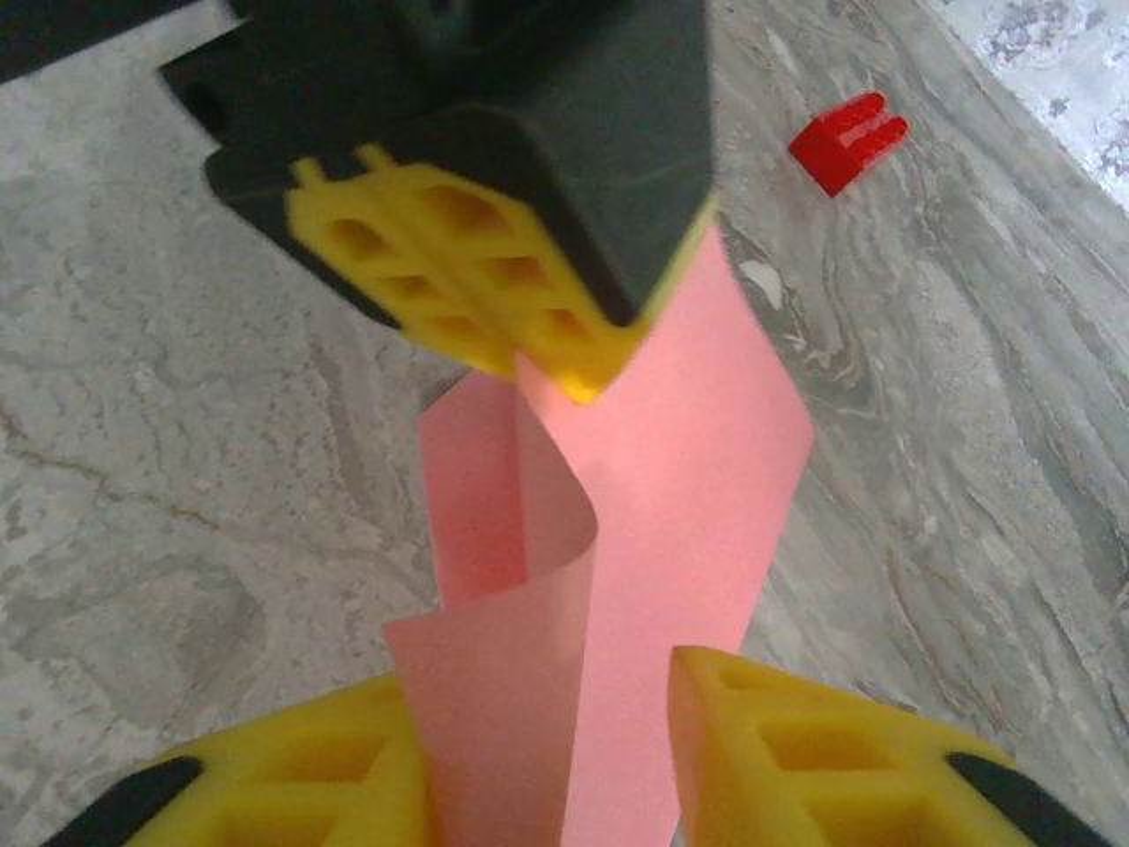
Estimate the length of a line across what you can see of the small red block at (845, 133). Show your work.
Actual span ≈ 3.0 cm
Opposite edges: (827, 112), (870, 163)
Span in the image = √((870 - 827)² + (163 - 112)²) = 67 px
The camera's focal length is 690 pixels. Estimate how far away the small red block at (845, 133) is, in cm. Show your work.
Depth = focal length × actual span / span in the image = 690 × 3.0 / 67 = 30.9 cm
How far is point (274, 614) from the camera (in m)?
0.134
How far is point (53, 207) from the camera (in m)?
0.151
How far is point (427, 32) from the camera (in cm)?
6.1
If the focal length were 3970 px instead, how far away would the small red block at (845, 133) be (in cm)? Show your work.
Depth = focal length × actual span / span in the image = 3970 × 3.0 / 67 = 177.8 cm
